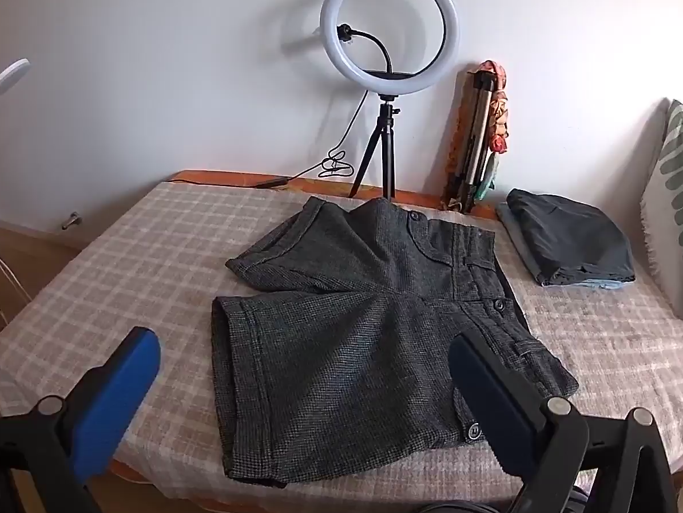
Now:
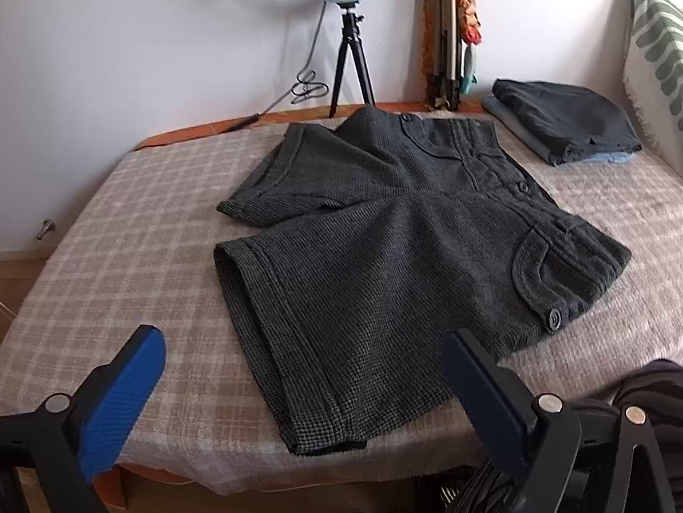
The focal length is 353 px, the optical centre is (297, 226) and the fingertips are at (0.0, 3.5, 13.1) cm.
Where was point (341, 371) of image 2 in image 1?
[282, 426]
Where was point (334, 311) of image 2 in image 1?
[294, 378]
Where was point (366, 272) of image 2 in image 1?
[329, 353]
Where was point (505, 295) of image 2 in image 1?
[441, 400]
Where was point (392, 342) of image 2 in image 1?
[333, 415]
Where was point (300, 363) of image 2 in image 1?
[255, 411]
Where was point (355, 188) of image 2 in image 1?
[345, 277]
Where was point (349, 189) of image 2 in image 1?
[340, 277]
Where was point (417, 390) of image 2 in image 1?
[338, 457]
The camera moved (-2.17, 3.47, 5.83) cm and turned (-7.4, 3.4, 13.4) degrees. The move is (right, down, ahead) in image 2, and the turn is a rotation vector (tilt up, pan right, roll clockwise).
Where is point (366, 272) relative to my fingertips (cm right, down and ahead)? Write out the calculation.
Match in image 1: (329, 353)
Lens distortion: small
Without the rotation = (329, 353) rotated by (7.4, -3.4, -13.4) degrees = (330, 295)
Shift in x = 330 - 366 = -36 px
Pixels from centre = 330 - 297 = 33 px
Depth = (focal length * move right - pixels from centre * move ahead) / shift = (353 * (-2.17) - 33 * 5.83) / (-36) = (-766.01 - 192.39) / (-36) = -958.4 / (-36) = 26.6 cm
Right of the camera = (x - centre x) * depth / focal length = (366 - 297) * 26.6 / 353 = 5.2 cm
Down from the camera = (y - centre y) * depth / focal length = (272 - 226) * 26.6 / 353 = 3.5 cm
Offset = (right, down, depth) - fingertips = (5.2, 3.5, 26.6) - (0.0, 3.5, 13.1) = (5.2, 0.0, 13.5) cm
Between the fingers? no
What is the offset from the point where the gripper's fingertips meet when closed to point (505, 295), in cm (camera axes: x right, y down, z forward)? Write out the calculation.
Match in image 1: (441, 400)
Lens distortion: large, but it has little effect on this depth
Without the rotation = (441, 400) rotated by (7.4, -3.4, -13.4) degrees = (440, 311)
Shift in x = 440 - 505 = -65 px
Pixels from centre = 440 - 297 = 143 px
Depth = (focal length * move right - pixels from centre * move ahead) / shift = (353 * (-2.17) - 143 * 5.83) / (-65) = (-766.01 - 833.69) / (-65) = -1599.7 / (-65) = 24.6 cm
Right of the camera ~ 16.8 cm
Down from the camera ~ 5.5 cm
Offset = (right, down, depth) - fingertips = (16.8, 5.5, 24.6) - (0.0, 3.5, 13.1) = (16.8, 2.0, 11.5) cm
Between the fingers? no
